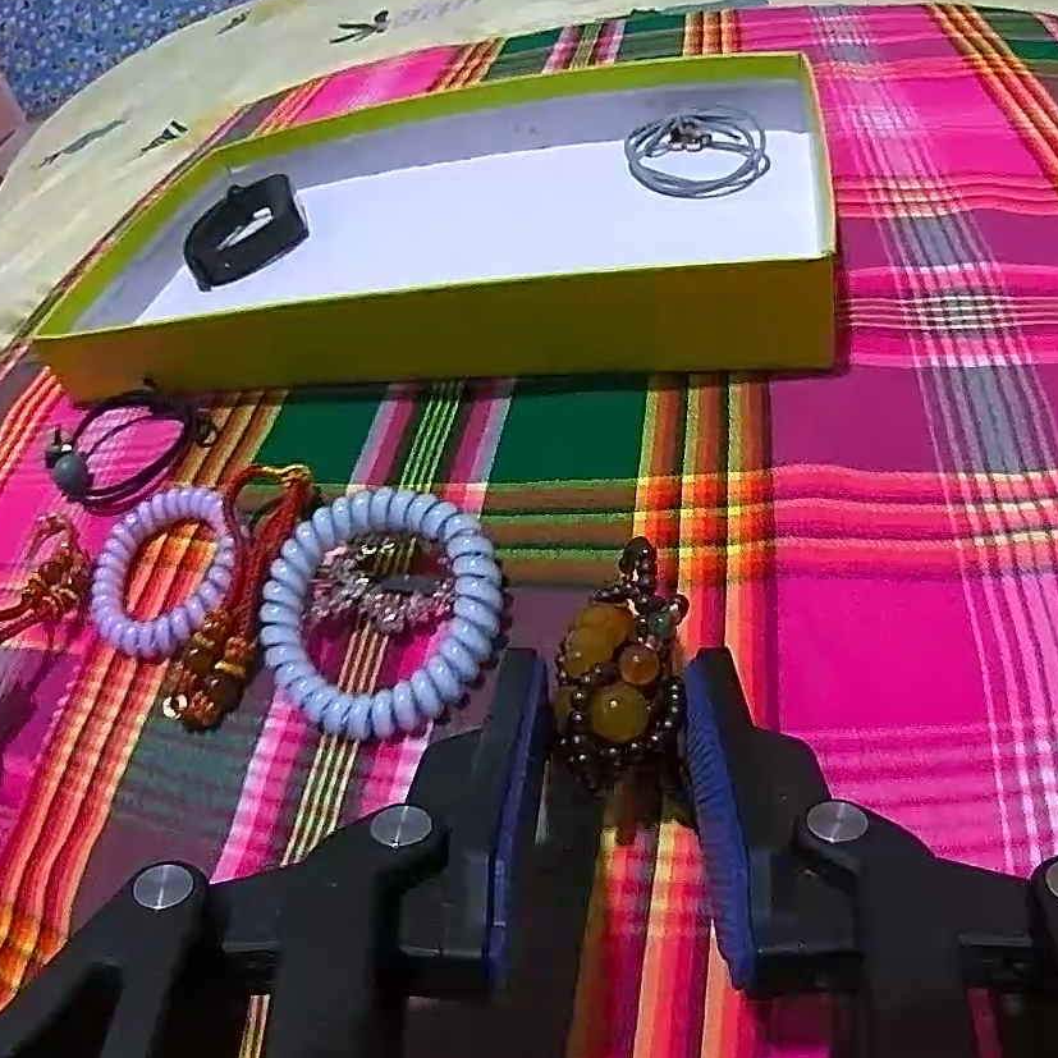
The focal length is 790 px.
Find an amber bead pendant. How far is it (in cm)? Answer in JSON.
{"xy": [617, 688], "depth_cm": 11.3}
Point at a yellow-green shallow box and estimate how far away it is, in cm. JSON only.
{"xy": [482, 232], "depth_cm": 26.8}
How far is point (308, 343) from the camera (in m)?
0.209
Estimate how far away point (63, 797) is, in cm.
14.4
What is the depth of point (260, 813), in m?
0.138
